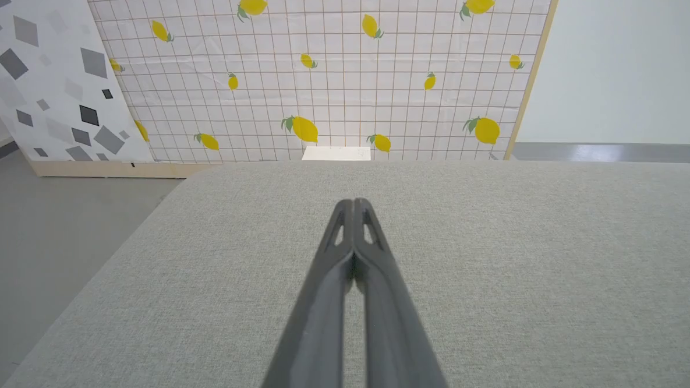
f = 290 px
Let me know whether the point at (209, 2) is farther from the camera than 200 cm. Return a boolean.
False
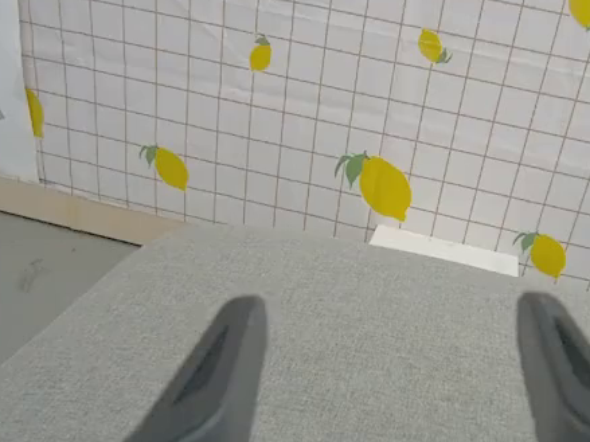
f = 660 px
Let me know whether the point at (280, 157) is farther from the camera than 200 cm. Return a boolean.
False
